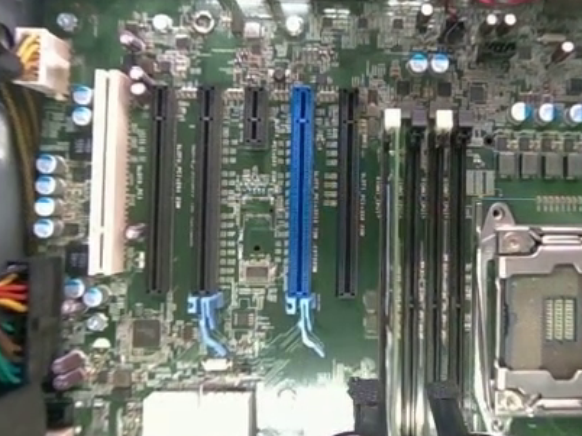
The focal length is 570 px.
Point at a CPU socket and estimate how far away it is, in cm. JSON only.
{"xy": [562, 346], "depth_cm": 25.2}
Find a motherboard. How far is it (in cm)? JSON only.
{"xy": [404, 190], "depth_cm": 25.3}
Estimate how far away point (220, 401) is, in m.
0.241
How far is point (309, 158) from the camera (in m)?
0.247
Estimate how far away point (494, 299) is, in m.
0.252
